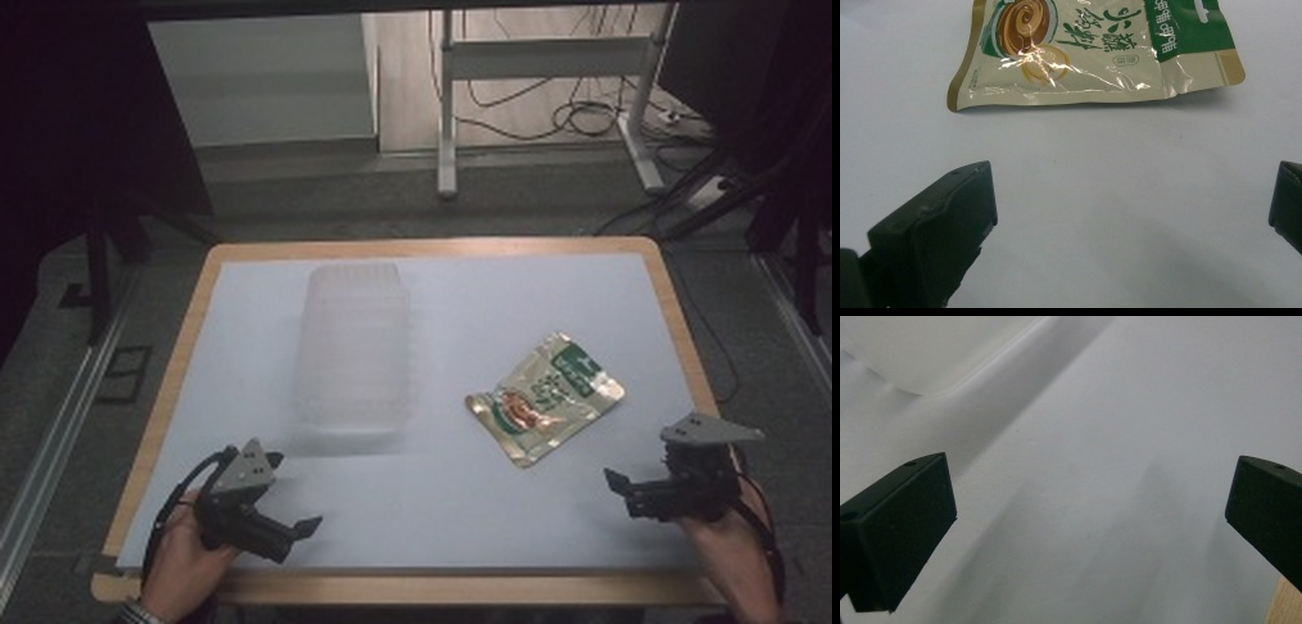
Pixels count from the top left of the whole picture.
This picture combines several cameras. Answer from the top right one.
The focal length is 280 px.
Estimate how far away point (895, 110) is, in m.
0.17
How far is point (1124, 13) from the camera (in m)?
0.20
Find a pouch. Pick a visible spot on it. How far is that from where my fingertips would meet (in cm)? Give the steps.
Where the fingertips would meet: at (1129, 169), depth: about 11.2 cm
Pouch: at (1093, 53), depth: about 18.2 cm
Forward = object depth - fingertip depth = 18.2 - 11.2 = 7.0 cm
Right of the fingertips: about -1.8 cm
Down from the fingertips: about -7.2 cm
Straight-line distance = sqrt(forward^2 + right^2 + down^2) = sqrt(7.0^2 + (-1.8)^2 + (-7.2)^2) = 10.2 cm
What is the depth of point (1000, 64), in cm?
17.7
